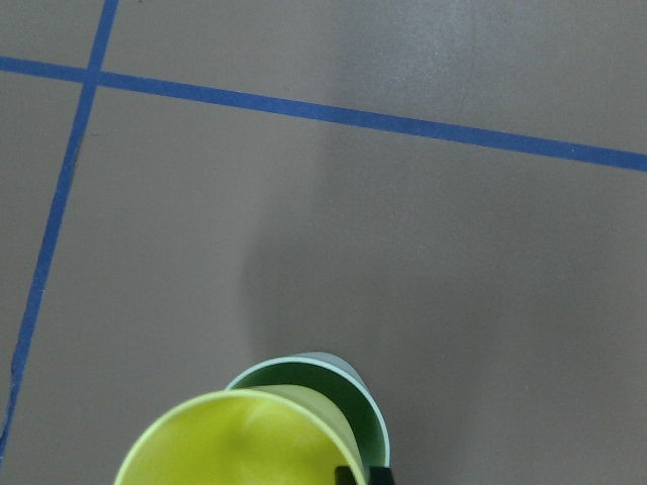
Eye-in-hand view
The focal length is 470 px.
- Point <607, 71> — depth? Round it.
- 28 cm.
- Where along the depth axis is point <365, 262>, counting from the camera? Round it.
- 28 cm.
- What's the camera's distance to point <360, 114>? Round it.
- 29 cm.
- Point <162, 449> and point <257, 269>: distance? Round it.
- 13 cm.
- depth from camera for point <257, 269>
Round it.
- 29 cm.
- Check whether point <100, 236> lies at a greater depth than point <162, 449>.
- Yep.
